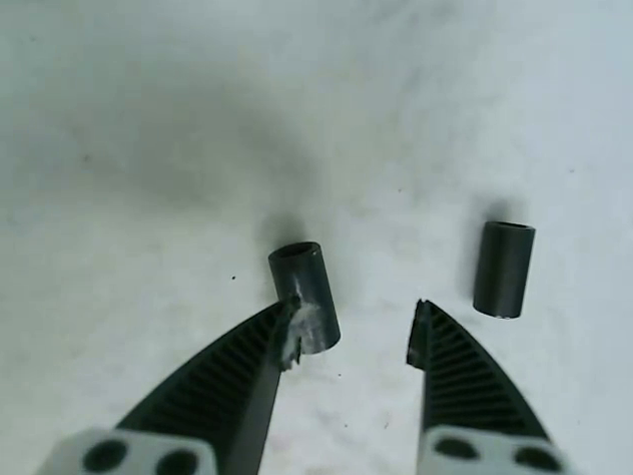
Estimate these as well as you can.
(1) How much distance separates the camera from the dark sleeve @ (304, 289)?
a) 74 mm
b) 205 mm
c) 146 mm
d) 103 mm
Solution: c
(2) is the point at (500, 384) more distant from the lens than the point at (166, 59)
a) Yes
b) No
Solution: b
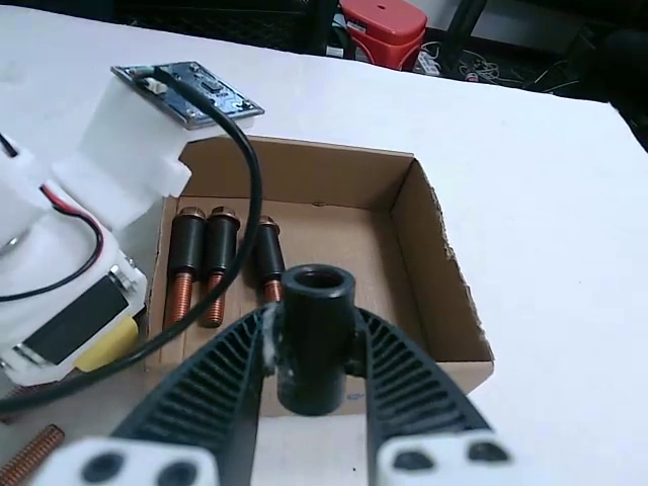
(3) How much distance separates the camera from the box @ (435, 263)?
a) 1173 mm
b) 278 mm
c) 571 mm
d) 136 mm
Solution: b
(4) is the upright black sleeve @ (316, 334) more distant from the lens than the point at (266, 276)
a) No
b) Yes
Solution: a
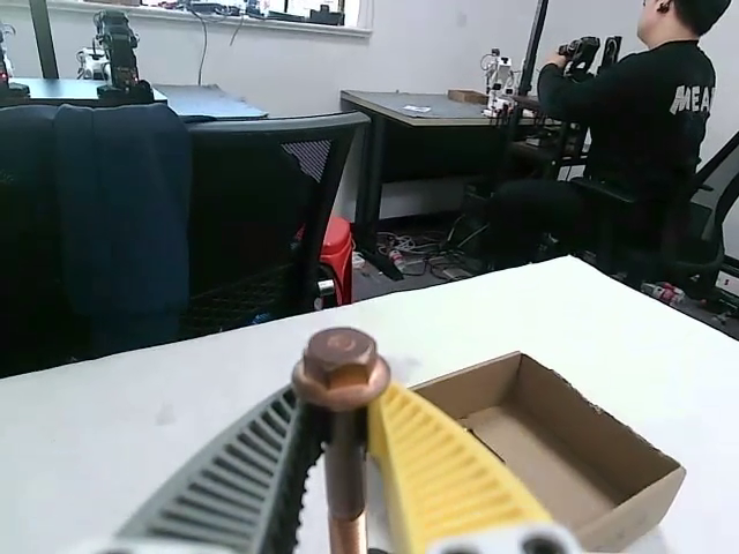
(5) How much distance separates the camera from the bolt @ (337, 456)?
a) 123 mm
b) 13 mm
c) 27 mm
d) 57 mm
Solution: a
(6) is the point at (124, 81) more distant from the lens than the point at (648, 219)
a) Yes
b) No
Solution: b
